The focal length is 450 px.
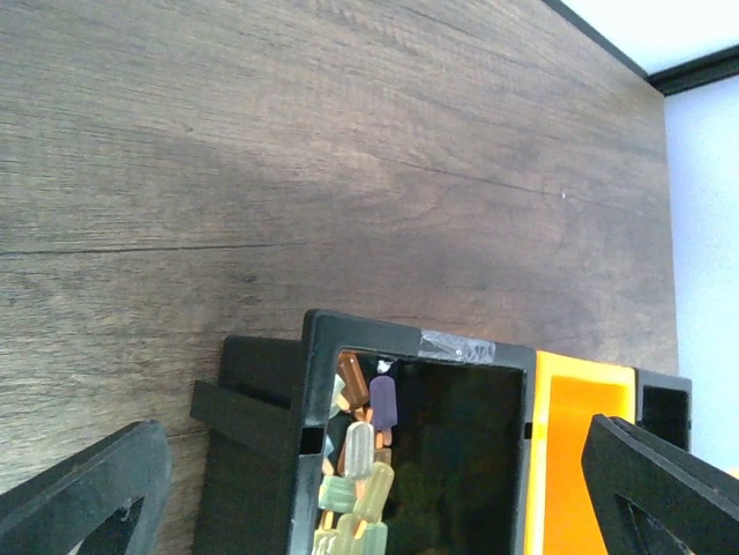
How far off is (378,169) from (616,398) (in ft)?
0.646

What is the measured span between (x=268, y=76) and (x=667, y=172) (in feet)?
1.952

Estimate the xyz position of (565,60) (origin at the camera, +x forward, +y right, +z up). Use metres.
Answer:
(0.413, 0.176, 0.203)

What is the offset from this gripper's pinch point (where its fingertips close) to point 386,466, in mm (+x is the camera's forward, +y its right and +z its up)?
(130, 5, -57)

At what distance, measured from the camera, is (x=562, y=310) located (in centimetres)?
38.5

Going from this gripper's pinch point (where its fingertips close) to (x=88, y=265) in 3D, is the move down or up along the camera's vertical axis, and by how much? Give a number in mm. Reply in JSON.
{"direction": "up", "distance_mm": 40}

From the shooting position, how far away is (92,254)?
0.157 m

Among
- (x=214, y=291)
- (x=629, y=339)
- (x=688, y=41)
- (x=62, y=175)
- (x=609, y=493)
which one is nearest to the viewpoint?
(x=609, y=493)

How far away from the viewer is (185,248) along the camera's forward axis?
178 millimetres

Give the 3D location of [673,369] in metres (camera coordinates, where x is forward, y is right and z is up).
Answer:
(0.580, 0.388, -0.114)

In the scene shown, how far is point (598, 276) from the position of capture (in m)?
0.438

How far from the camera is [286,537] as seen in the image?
0.118 m

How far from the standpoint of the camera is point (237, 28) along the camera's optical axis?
19.7cm

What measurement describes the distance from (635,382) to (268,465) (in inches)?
9.42

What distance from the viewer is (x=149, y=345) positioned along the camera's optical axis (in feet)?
0.550

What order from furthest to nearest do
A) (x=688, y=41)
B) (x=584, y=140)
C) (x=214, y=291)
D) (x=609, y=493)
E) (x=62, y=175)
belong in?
(x=688, y=41) > (x=584, y=140) > (x=214, y=291) > (x=62, y=175) > (x=609, y=493)

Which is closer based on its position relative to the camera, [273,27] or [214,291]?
[214,291]

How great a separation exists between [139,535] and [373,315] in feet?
0.549

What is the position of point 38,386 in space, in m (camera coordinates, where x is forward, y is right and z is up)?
(0.145, -0.109, -0.034)

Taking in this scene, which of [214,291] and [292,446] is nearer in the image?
[292,446]

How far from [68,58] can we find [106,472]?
149 mm

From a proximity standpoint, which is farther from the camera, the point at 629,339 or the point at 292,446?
the point at 629,339

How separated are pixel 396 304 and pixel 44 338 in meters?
0.162

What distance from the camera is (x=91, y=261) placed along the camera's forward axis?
6.16 inches

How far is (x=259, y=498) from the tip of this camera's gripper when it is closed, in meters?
0.074

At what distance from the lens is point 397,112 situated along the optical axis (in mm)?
262

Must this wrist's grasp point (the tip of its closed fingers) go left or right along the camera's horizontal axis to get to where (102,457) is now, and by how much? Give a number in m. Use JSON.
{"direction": "left", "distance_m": 0.045}
